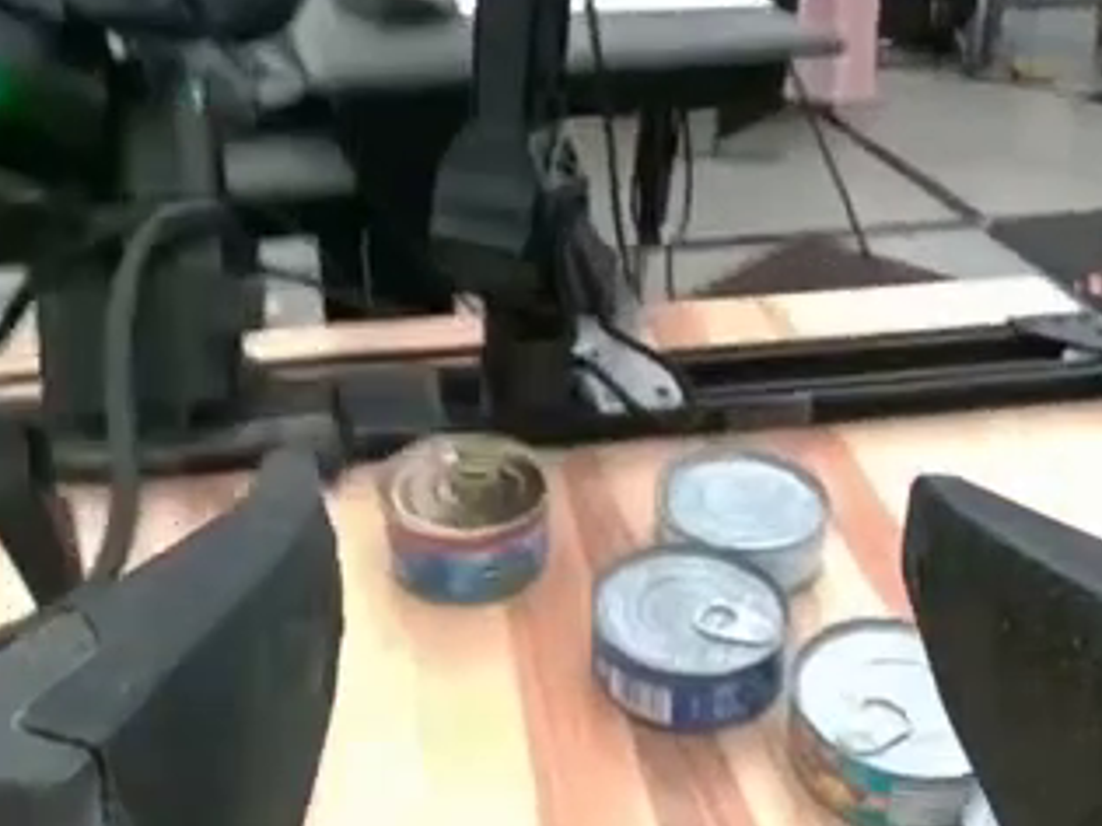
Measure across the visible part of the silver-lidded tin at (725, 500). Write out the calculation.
True size ~ 8.7 cm
Edge pixels: (663, 473), (823, 542)
Size in pixels = sqrt((823 - 663)**2 + (542 - 473)**2) = 174 px
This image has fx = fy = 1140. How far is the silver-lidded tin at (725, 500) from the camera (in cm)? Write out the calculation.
Depth = focal length * true size / size in pixels = 1140 * 8.7 / 174 = 57.0 cm
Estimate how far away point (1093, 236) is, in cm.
319.9
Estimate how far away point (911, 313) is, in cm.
78.7
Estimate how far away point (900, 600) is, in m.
0.539
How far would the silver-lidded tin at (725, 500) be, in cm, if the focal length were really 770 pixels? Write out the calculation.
Depth = focal length * true size / size in pixels = 770 * 8.7 / 174 = 38.5 cm
